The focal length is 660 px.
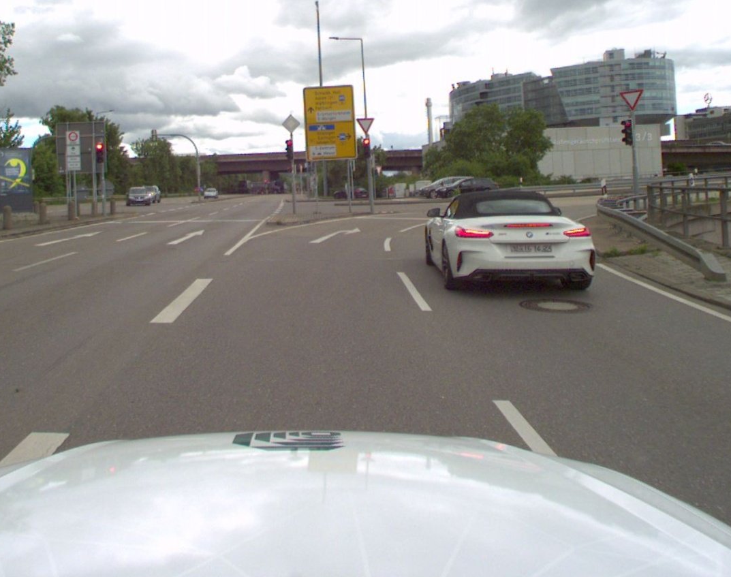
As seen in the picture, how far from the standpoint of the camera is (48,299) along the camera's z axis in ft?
26.6

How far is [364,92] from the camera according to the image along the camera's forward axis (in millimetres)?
44473

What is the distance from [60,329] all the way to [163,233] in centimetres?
1304

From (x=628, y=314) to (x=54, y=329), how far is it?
609 cm

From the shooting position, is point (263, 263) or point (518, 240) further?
point (263, 263)

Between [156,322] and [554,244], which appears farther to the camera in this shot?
[554,244]

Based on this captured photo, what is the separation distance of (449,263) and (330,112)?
69.8ft

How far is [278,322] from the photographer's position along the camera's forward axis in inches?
275

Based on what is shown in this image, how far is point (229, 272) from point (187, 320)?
135 inches

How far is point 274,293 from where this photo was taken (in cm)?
876

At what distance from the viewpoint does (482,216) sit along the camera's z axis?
8741mm

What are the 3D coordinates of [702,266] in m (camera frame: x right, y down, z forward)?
(4.33, -0.35, 9.40)

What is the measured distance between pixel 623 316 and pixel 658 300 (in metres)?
1.19

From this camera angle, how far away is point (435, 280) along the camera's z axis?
9982 mm

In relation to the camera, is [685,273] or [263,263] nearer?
[685,273]

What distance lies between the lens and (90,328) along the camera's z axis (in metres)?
6.67

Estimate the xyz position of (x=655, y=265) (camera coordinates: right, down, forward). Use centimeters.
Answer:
(443, -42, 1107)

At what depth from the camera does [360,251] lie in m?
13.5

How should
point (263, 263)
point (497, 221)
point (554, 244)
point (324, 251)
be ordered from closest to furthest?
point (554, 244) → point (497, 221) → point (263, 263) → point (324, 251)

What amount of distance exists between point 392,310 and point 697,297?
3790mm

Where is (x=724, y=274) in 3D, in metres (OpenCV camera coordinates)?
(4.73, -0.25, 9.68)

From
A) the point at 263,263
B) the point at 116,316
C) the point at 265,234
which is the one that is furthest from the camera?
the point at 265,234

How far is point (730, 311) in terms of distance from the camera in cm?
798
